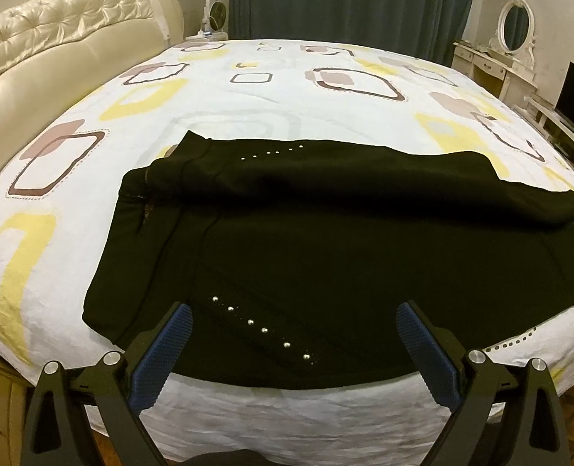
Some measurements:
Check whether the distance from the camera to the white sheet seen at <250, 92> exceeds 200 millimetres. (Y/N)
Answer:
Y
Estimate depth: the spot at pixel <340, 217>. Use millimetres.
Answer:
239 millimetres
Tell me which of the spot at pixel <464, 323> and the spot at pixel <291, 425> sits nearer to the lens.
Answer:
the spot at pixel <291, 425>
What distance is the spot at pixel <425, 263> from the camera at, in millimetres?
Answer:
209 millimetres
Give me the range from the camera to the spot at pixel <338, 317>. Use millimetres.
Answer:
177 millimetres
